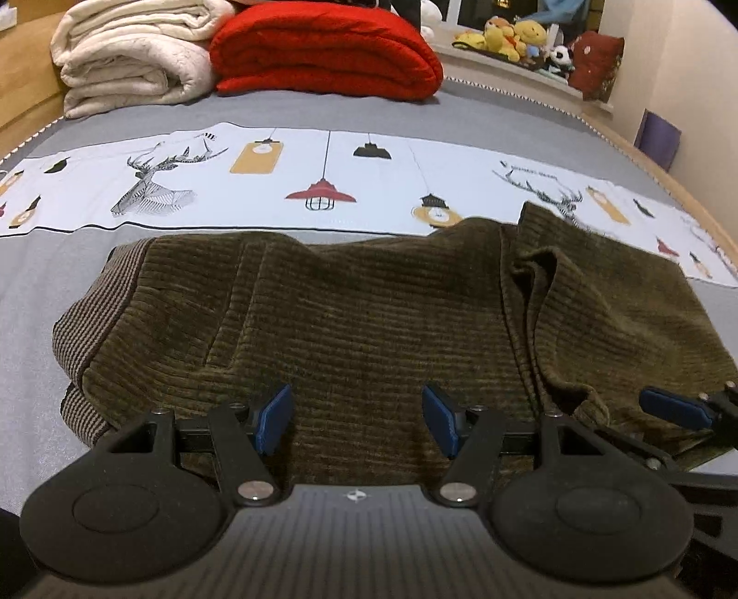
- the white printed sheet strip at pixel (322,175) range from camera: 16.3 in
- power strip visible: Nope
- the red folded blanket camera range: 24.9 in
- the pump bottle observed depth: Not in the image
